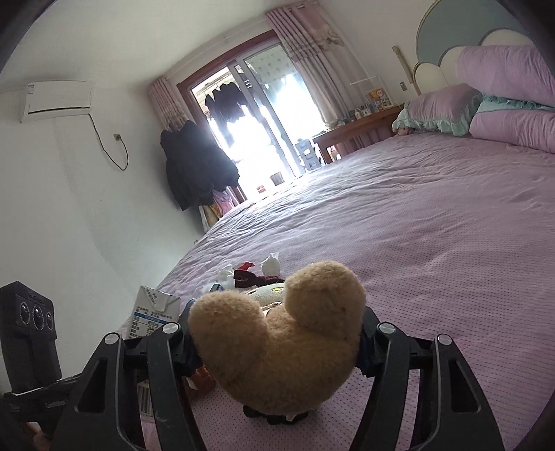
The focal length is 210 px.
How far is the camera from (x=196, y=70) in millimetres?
2061

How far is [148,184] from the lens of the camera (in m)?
1.837

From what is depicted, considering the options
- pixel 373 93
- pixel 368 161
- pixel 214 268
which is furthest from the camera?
pixel 373 93

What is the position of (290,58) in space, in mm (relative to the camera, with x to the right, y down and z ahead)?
(166, -2094, 1913)

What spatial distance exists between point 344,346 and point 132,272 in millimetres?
1785

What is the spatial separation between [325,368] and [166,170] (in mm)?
2427

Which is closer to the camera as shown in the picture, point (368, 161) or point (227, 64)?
point (368, 161)

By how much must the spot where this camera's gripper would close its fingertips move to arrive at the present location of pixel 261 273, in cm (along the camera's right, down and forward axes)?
(-3.4, 5.0, 32.9)

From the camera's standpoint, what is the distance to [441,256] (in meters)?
0.238

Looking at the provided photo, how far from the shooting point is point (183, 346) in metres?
0.068

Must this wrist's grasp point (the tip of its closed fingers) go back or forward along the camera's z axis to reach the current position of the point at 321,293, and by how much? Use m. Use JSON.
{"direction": "back", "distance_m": 0.054}

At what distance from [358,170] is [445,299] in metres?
0.826

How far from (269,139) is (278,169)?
16.56 inches

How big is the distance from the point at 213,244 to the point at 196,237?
1.552 meters

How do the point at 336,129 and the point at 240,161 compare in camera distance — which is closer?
the point at 336,129

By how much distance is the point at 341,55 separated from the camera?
1776 millimetres

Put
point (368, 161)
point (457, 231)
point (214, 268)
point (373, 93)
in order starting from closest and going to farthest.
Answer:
point (457, 231) < point (214, 268) < point (368, 161) < point (373, 93)

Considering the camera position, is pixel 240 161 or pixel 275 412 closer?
pixel 275 412

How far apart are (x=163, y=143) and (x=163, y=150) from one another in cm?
19.4

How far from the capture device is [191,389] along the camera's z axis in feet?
0.670

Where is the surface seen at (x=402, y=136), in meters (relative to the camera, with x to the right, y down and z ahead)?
(0.835, -0.641, 1.127)

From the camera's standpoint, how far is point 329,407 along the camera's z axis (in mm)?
147

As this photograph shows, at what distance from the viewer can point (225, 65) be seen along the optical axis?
2.120 metres

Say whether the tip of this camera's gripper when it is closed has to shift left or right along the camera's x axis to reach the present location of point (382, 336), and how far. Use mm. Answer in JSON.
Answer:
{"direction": "right", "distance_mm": 41}

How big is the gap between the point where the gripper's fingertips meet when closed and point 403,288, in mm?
199

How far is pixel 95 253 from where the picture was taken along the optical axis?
3.655ft

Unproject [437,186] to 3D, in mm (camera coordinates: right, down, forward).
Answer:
(400, -115, 407)
